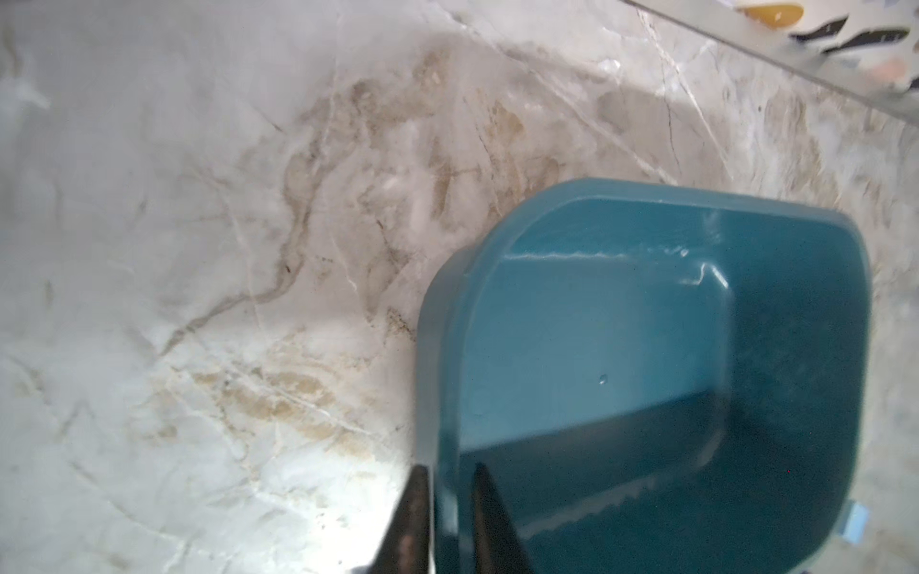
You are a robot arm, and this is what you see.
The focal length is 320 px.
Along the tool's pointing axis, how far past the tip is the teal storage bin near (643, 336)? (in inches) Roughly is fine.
It's 4 inches.
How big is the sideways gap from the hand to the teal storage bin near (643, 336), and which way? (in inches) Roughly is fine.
Roughly 4 inches to the right for the teal storage bin near (643, 336).
